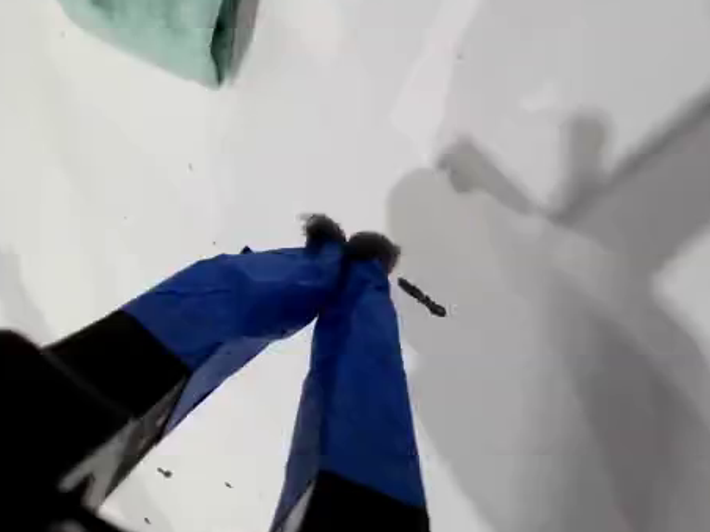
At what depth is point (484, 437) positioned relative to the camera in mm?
190

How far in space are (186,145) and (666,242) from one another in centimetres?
16.9

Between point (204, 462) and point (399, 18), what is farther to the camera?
point (204, 462)

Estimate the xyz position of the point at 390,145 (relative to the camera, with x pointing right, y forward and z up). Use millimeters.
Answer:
(9, 203, 31)

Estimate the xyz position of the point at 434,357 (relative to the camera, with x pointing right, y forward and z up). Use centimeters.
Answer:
(2.1, 19.9, -2.4)

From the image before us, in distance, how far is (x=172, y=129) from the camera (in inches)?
10.75

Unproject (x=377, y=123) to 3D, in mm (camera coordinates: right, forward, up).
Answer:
(6, 205, 38)

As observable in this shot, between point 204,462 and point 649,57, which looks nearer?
point 649,57

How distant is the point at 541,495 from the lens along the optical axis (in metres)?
0.180

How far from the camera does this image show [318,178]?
223mm

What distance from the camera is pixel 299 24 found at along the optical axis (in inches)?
8.74

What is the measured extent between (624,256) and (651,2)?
4.9cm

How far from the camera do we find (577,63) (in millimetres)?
165

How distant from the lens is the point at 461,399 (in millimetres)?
195

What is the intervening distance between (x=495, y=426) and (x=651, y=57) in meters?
0.089

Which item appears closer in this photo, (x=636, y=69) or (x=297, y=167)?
(x=636, y=69)

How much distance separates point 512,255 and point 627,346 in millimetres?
33

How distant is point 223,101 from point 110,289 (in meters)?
0.111

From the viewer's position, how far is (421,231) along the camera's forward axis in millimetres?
198

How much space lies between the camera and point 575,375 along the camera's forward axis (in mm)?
172

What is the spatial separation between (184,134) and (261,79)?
0.152 ft
